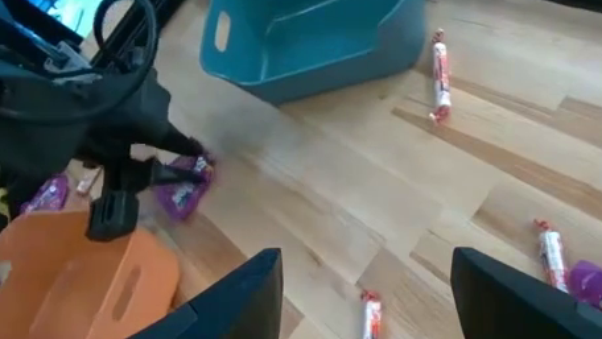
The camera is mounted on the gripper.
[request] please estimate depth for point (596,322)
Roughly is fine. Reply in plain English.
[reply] The depth is 6 cm.
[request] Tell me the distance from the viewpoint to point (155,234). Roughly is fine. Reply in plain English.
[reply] It's 47 cm away.
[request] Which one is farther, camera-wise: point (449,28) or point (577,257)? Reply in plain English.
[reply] I think point (449,28).
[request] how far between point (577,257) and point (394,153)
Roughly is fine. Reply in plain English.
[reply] 16 cm
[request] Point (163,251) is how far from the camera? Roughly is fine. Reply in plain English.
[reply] 40 cm or so.
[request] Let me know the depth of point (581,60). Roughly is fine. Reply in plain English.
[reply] That's 30 cm.
